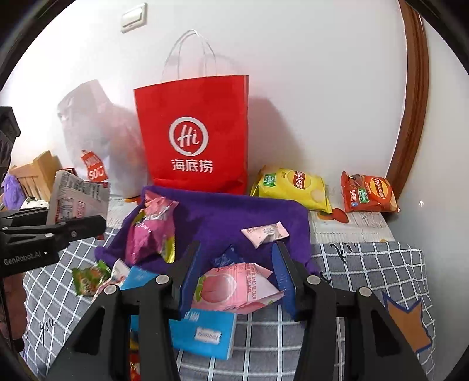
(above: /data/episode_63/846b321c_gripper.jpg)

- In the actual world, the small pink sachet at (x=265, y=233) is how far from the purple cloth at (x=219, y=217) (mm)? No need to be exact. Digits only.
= 106
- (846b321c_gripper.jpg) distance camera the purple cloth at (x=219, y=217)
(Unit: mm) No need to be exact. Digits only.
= 367
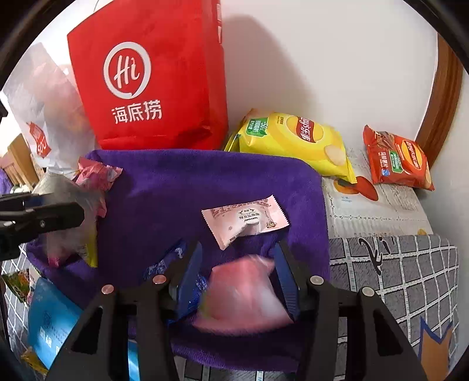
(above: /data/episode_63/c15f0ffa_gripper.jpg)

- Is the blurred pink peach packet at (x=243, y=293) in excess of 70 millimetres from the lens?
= Yes.
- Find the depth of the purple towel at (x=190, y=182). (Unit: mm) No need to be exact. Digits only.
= 221
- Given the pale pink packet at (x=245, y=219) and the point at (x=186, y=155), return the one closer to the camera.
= pale pink packet at (x=245, y=219)
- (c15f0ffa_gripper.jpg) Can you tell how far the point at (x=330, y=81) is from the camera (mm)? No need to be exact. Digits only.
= 239
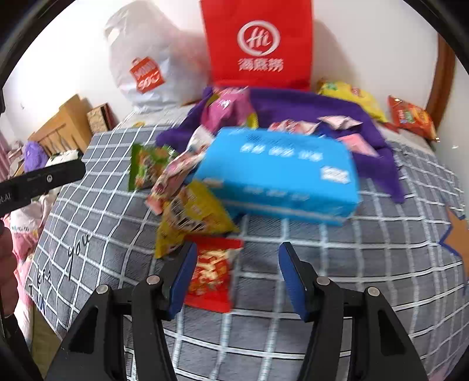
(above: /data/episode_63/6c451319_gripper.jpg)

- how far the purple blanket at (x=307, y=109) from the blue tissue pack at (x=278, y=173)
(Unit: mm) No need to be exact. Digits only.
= 262
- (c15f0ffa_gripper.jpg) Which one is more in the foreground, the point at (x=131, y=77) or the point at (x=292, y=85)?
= point at (x=131, y=77)
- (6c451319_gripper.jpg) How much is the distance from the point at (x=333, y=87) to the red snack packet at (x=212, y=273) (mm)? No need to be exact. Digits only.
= 448
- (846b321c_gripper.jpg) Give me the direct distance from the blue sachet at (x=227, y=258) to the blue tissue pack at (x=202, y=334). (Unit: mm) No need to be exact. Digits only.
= 134
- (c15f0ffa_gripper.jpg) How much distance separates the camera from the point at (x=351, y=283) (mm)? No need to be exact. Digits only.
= 133
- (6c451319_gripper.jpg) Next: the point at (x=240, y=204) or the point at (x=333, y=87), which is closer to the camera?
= point at (x=240, y=204)
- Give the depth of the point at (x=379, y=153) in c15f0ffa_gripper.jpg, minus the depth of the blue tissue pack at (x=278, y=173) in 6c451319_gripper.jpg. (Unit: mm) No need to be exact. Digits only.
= 79
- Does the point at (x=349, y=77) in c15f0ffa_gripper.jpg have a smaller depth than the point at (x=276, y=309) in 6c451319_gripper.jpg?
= No.
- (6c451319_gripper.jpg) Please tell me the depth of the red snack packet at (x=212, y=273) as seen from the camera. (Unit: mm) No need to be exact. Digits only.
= 140
